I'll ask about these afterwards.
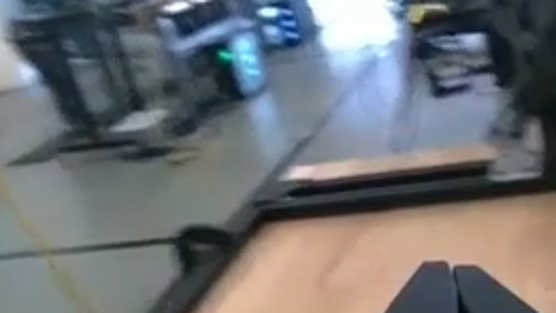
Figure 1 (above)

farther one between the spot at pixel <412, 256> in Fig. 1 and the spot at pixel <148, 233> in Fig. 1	The spot at pixel <148, 233> in Fig. 1
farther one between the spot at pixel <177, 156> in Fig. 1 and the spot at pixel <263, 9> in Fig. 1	The spot at pixel <263, 9> in Fig. 1
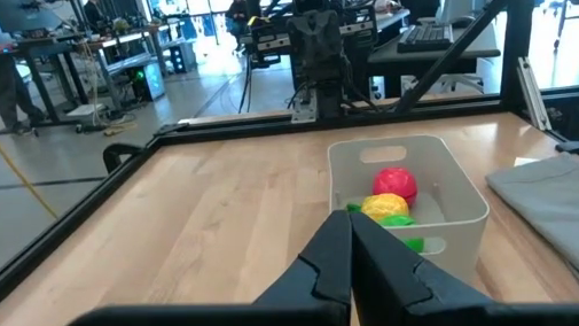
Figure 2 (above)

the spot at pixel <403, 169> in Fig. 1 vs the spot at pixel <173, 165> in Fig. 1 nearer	The spot at pixel <403, 169> in Fig. 1
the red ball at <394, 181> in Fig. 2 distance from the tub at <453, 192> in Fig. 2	0.07 m
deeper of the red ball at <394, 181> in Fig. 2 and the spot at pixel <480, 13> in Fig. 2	The spot at pixel <480, 13> in Fig. 2
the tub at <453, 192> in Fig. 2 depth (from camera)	0.39 m
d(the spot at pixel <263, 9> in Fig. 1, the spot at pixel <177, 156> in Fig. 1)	1.49 m
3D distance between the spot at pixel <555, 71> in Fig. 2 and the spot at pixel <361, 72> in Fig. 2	2.81 m
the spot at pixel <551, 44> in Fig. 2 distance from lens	3.56 m
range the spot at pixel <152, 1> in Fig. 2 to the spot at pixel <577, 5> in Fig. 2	4.69 m
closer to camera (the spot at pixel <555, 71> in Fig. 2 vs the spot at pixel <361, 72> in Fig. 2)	The spot at pixel <361, 72> in Fig. 2
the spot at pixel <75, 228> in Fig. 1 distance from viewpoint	3.61 m
